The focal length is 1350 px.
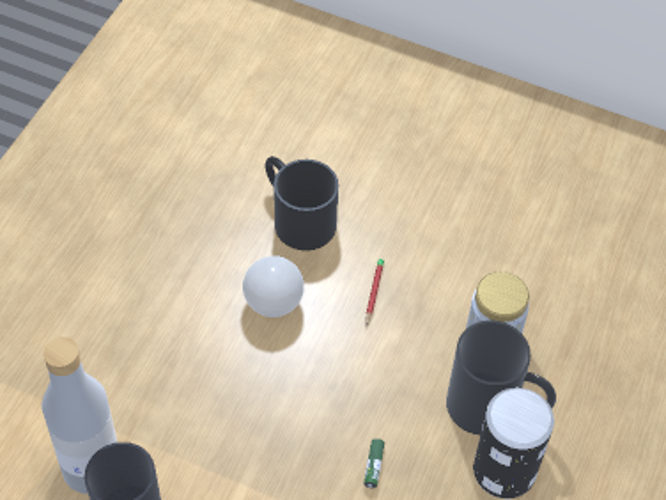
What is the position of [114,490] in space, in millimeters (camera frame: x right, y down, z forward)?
(-219, 241, 1368)

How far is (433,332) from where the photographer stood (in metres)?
1.491

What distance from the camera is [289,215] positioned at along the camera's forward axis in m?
1.500

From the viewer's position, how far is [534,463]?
1.319 m

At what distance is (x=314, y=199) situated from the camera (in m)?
1.580

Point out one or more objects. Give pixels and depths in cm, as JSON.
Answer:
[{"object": "mug", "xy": [119, 483], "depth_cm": 136.2}, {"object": "ball", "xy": [273, 286], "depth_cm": 144.6}]

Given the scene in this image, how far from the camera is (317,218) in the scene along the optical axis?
4.927 feet

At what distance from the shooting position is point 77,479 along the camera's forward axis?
134.8cm

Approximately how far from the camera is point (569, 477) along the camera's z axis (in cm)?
139.5

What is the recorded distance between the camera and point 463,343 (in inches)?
54.22

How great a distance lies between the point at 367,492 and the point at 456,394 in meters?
0.134

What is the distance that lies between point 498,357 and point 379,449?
15.9cm

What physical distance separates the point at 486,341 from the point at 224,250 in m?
0.331

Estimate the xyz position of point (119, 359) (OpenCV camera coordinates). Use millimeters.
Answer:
(-229, 117, 1462)
